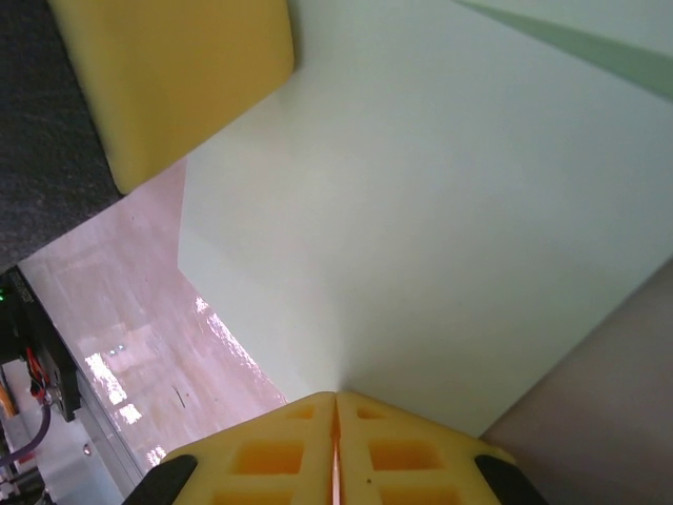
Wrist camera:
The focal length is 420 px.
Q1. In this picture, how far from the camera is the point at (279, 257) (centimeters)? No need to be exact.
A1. 9 centimeters

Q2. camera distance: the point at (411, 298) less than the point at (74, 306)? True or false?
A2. True

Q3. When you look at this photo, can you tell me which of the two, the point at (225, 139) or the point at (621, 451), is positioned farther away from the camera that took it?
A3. The point at (225, 139)

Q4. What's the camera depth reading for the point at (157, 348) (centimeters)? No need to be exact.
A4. 16 centimeters

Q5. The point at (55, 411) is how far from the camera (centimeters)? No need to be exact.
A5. 38 centimeters

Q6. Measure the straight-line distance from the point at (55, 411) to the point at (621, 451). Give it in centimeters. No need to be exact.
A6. 45 centimeters

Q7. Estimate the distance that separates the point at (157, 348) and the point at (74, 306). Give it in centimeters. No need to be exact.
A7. 11 centimeters

